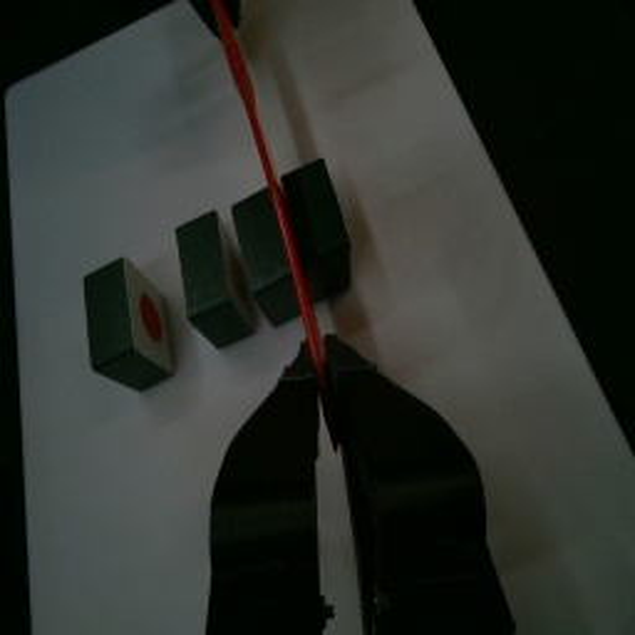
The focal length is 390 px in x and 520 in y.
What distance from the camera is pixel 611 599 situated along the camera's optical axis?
149 mm

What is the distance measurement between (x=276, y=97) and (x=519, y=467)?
18.6 cm

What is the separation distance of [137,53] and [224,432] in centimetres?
18.1

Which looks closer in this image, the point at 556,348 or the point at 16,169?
the point at 556,348

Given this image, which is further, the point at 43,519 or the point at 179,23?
the point at 179,23

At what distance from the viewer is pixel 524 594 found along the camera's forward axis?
0.503ft

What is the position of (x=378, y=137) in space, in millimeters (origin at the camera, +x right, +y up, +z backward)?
(32, 72, -206)

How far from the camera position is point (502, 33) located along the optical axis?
8.34 inches

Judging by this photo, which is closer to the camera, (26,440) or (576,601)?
(576,601)

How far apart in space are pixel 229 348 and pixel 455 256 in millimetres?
115

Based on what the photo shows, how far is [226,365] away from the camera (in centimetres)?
18.9

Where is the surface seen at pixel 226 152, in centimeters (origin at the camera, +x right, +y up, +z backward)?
(-5.0, 6.9, -21.3)

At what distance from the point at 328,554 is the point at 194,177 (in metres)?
0.16

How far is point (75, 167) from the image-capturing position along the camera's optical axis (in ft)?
0.73

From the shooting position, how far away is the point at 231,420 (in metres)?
0.18

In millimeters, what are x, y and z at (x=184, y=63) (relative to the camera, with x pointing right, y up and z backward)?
(-79, 114, -229)

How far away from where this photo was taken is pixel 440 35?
0.706 feet

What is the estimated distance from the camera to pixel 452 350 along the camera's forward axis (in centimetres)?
17.9

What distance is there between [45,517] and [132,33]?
0.21 m

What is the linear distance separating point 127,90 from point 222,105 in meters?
0.06

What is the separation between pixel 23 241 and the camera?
0.21 meters
